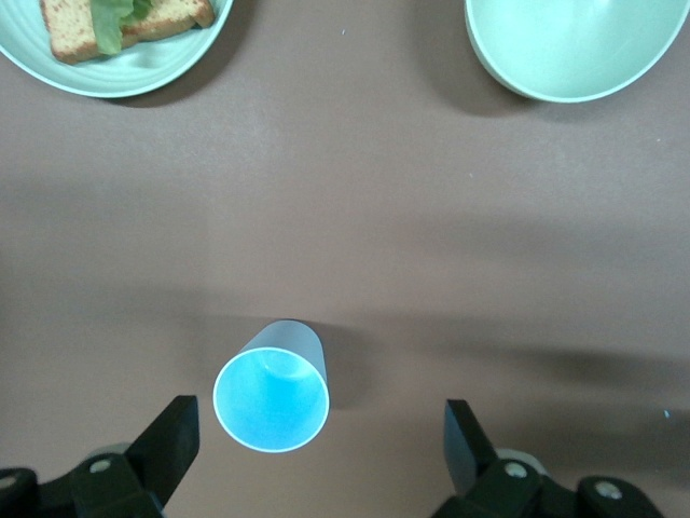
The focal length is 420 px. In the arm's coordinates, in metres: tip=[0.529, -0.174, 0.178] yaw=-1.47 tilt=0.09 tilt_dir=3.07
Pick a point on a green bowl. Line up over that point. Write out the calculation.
Green bowl: pixel (556, 51)
Going straight down, the gripper lands at: (339, 299)
Offset right in the picture ≈ 0.159 m
Offset up in the picture ≈ 0.183 m
Picture right, in the arm's axes = (cos(yaw), sin(yaw)) = (cos(-1.47), sin(-1.47)) = (0.101, -0.995)
Picture up, in the arm's axes = (-sin(yaw), cos(yaw)) = (0.995, 0.101)
Move = offset right × picture right + offset up × picture up = 0.159 × (0.101, -0.995) + 0.183 × (0.995, 0.101) = (0.198, -0.140) m
Target = tip + move = (0.529, -0.174) + (0.198, -0.140) = (0.727, -0.314) m
Length of the move = √(0.198² + (-0.140)²) = 0.242 m
Lined up before moving (within 0.02 m)? 0.242 ≥ 0.02, so no
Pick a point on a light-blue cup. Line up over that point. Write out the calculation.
Light-blue cup: pixel (272, 401)
Going straight down, the gripper lands at: (339, 299)
Offset right in the picture ≈ -0.053 m
Offset up in the picture ≈ -0.073 m
Picture right, in the arm's axes = (cos(yaw), sin(yaw)) = (cos(-1.47), sin(-1.47)) = (0.101, -0.995)
Picture up, in the arm's axes = (-sin(yaw), cos(yaw)) = (0.995, 0.101)
Move = offset right × picture right + offset up × picture up = -0.053 × (0.101, -0.995) + (-0.073) × (0.995, 0.101) = (-0.078, 0.045) m
Target = tip + move = (0.529, -0.174) + (-0.078, 0.045) = (0.451, -0.129) m
Length of the move = √((-0.078)² + 0.045²) = 0.090 m
Lined up before moving (within 0.02 m)? 0.090 ≥ 0.02, so no
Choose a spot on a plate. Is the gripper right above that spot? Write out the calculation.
Plate: pixel (145, 67)
Going straight down, the gripper lands at: (339, 299)
Offset right in the picture ≈ -0.138 m
Offset up in the picture ≈ 0.182 m
Picture right, in the arm's axes = (cos(yaw), sin(yaw)) = (cos(-1.47), sin(-1.47)) = (0.101, -0.995)
Picture up, in the arm's axes = (-sin(yaw), cos(yaw)) = (0.995, 0.101)
Move = offset right × picture right + offset up × picture up = -0.138 × (0.101, -0.995) + 0.182 × (0.995, 0.101) = (0.167, 0.156) m
Target = tip + move = (0.529, -0.174) + (0.167, 0.156) = (0.696, -0.018) m
Length of the move = √(0.167² + 0.156²) = 0.229 m
Lined up (within 0.02 m)? 0.229 ≥ 0.02, so no
